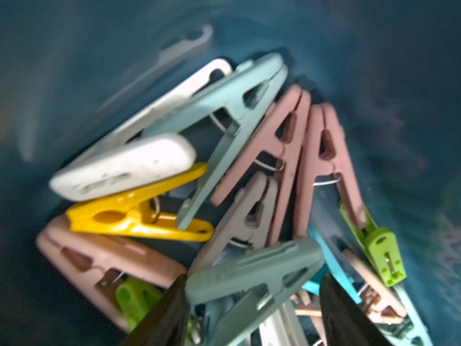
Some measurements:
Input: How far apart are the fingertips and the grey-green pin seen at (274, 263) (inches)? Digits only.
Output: 0.8
